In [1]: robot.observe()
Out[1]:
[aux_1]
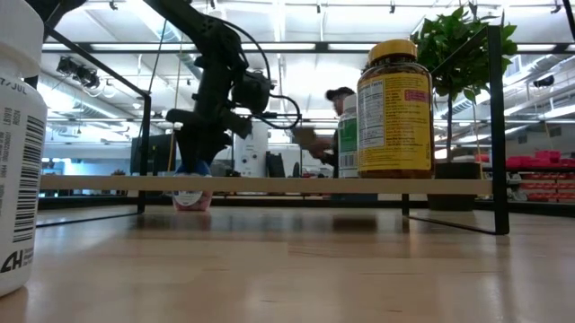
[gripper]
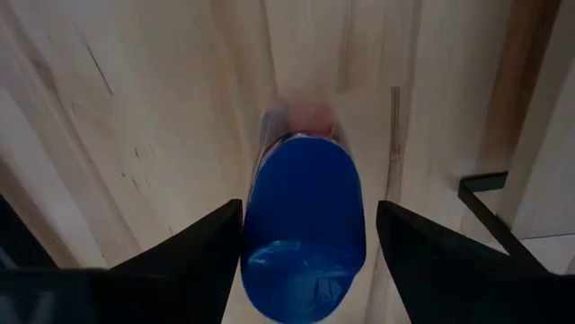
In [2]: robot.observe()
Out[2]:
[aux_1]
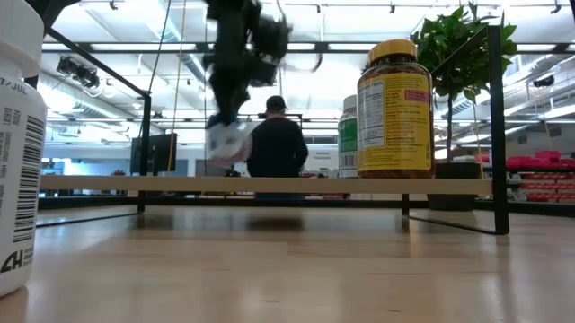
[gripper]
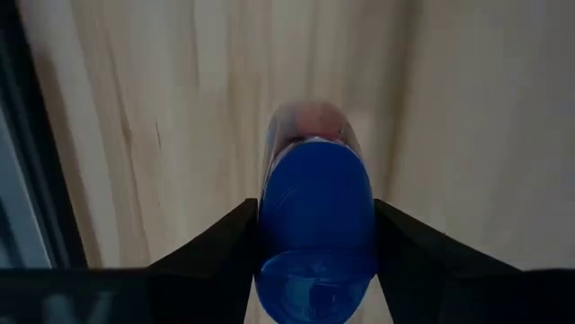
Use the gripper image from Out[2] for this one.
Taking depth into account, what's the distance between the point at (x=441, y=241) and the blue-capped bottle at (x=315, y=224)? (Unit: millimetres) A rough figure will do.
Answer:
33
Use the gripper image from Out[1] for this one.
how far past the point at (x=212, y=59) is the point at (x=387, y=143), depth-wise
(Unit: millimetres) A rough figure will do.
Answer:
26
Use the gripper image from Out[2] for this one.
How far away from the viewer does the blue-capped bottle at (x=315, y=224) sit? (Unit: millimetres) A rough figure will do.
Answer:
85
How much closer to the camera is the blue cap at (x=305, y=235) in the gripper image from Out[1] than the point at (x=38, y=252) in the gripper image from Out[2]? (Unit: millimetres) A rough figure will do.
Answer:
185
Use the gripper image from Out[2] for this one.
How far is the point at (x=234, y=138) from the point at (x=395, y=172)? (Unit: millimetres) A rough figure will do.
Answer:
132
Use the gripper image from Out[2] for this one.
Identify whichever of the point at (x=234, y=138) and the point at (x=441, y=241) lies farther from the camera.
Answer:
point at (x=234, y=138)
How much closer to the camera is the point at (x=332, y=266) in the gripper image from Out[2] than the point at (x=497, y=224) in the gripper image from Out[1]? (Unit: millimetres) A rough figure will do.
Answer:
64
